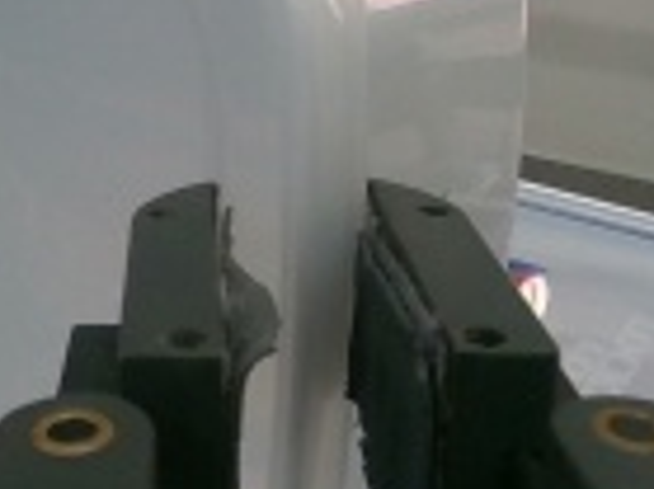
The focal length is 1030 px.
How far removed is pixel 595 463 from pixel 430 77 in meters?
0.076

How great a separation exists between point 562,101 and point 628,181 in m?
0.181

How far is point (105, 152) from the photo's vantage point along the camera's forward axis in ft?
0.427

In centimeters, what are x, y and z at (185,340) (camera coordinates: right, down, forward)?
(-1.1, 0.7, 7.6)

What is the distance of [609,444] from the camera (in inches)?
2.74

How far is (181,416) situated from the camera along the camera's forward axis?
0.241 feet

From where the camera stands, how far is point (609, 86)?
177.6 cm

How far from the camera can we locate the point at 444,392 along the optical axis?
0.074 metres

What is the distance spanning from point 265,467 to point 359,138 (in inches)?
1.49

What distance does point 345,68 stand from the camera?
101 millimetres

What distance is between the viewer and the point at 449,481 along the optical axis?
0.076 m

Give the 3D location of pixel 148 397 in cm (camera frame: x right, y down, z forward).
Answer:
(-1.3, 1.1, 7.3)

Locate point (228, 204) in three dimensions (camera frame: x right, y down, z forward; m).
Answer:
(-0.011, -0.004, 0.111)

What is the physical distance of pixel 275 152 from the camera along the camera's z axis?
0.337 ft

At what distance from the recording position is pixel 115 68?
4.81 inches
